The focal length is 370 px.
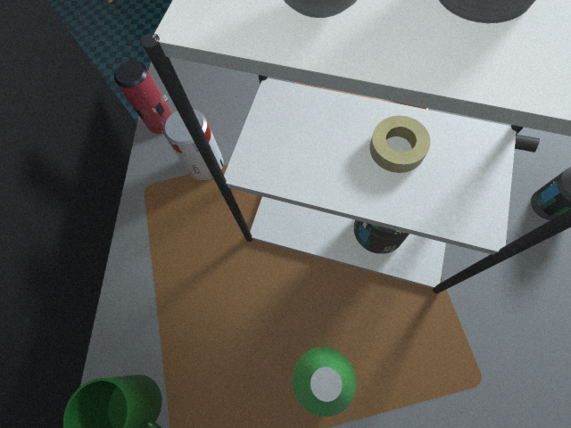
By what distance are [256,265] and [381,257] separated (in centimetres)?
19.6

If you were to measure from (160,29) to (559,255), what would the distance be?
0.625 metres

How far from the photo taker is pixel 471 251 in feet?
1.873

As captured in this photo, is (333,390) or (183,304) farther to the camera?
(183,304)

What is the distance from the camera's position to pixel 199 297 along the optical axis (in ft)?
1.870

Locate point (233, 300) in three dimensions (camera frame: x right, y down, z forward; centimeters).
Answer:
(-8.1, 13.4, 56.5)

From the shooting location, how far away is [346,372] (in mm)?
387

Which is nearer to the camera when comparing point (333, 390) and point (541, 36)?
point (541, 36)

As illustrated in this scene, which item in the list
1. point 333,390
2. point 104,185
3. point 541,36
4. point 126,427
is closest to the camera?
point 541,36

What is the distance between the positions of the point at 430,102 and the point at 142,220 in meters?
0.536

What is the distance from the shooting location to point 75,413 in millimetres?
445

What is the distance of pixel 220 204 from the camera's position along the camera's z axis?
0.626 m

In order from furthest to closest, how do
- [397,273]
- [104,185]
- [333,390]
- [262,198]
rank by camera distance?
[104,185] → [262,198] → [397,273] → [333,390]

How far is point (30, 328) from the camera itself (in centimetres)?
67.1

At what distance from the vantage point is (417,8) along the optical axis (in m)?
0.222

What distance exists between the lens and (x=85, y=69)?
2.706 feet

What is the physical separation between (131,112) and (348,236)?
125.3 centimetres

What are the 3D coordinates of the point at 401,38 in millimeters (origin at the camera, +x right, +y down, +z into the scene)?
(68, -103, 214)

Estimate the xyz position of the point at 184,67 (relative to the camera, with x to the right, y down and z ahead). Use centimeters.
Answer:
(-20.6, -29.8, 74.4)

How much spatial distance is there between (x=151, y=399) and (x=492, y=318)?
491mm

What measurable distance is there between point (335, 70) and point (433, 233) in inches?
8.94

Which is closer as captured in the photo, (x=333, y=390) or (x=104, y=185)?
(x=333, y=390)

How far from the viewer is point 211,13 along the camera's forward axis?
231 mm
